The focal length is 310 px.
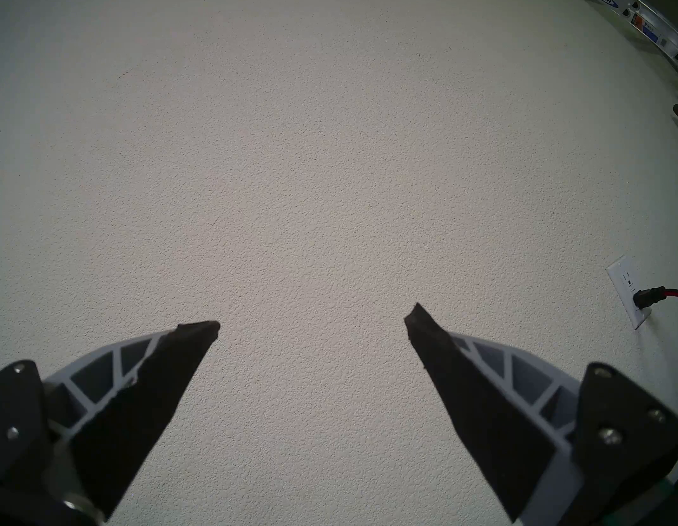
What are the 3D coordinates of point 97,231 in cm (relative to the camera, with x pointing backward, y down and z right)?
(-36.0, -3.9, -32.0)

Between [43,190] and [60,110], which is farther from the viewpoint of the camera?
[60,110]

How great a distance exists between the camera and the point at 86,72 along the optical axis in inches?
17.87

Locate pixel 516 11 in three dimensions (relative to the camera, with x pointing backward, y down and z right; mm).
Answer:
(-765, -733, 542)

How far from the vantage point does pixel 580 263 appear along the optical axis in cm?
46.1

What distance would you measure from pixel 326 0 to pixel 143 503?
0.95m

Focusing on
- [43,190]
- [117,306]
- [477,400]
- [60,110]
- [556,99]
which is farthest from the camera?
[556,99]

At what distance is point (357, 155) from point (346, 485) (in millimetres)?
430

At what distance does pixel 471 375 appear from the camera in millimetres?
79

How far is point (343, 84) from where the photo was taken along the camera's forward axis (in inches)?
20.51

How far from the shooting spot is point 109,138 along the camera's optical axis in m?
0.41

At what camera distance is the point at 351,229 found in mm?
420

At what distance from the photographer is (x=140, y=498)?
10.56 inches

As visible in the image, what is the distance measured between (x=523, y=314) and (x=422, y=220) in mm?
186

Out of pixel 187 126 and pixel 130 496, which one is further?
pixel 187 126

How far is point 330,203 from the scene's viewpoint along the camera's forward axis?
0.43 meters

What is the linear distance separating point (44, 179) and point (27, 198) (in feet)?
0.13

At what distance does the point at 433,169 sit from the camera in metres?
0.48

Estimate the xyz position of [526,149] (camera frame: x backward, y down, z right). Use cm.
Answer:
(-53.1, -20.1, 34.0)

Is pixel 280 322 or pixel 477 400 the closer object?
pixel 477 400

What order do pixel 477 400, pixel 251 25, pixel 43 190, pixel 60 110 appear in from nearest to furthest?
pixel 477 400, pixel 43 190, pixel 60 110, pixel 251 25

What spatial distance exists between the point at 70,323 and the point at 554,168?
781 millimetres

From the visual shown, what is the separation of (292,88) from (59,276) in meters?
0.46
